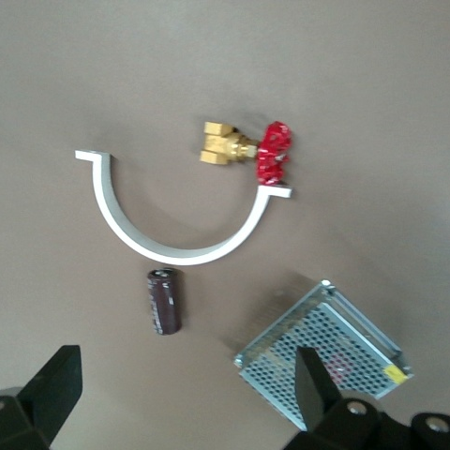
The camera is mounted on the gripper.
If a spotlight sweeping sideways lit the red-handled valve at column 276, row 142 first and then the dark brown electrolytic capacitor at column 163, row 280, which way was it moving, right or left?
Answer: left
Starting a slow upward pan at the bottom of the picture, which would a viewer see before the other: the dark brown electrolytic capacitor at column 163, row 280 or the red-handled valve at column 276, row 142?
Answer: the dark brown electrolytic capacitor
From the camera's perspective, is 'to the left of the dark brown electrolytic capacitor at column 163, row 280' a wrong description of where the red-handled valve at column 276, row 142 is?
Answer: yes
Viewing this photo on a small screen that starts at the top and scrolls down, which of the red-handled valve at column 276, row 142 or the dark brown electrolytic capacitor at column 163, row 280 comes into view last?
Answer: the dark brown electrolytic capacitor
